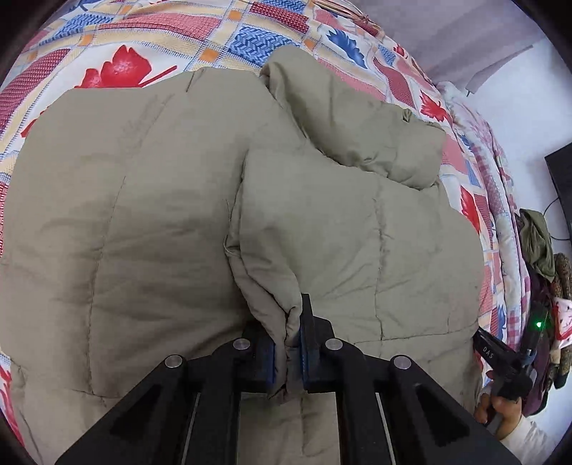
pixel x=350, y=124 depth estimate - 160 mm
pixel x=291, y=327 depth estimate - 89 mm
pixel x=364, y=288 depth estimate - 134 mm
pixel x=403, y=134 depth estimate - 194 mm
